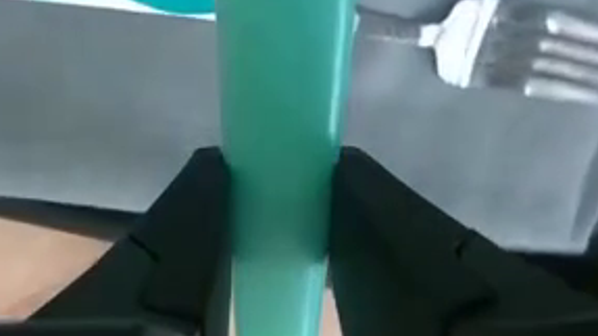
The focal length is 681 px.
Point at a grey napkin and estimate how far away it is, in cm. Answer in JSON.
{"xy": [23, 32], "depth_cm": 20.1}
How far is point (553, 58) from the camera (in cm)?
22.8
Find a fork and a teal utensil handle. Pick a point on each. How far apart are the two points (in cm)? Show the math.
Fork: at (503, 45), depth ~ 22.3 cm
Teal utensil handle: at (290, 12), depth ~ 8.2 cm
Offset across the image ~ 8.3 cm
Depth offset = 22.3 - 8.2 = 14.1 cm
Total distance = sqrt(offset across the image**2 + depth offset**2) = sqrt(8.3**2 + 14.1**2) = 16.4 cm
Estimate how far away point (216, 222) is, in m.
0.079
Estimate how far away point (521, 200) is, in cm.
24.5
